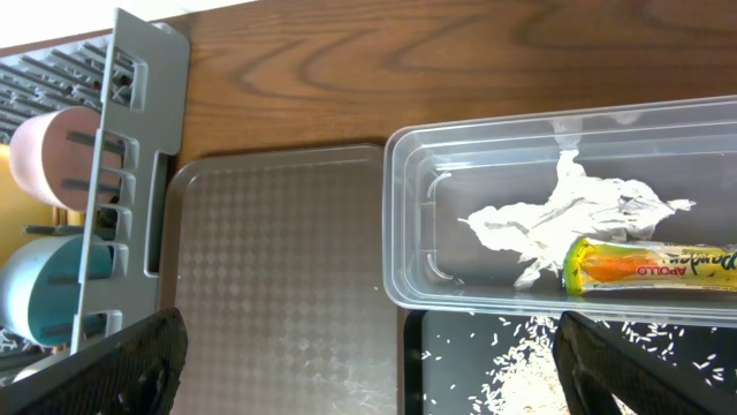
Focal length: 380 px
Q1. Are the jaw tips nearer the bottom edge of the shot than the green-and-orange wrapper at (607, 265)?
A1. Yes.

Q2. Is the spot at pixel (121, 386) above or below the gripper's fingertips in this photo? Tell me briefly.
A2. The spot at pixel (121, 386) appears below the gripper's fingertips in the photo.

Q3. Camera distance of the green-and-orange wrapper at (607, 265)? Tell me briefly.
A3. Somewhere near 11.3 inches.

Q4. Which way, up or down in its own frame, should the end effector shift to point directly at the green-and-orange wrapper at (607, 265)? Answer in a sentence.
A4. Shift down.

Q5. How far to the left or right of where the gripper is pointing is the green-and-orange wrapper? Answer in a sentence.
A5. My estimate is 7.3 inches to the right.

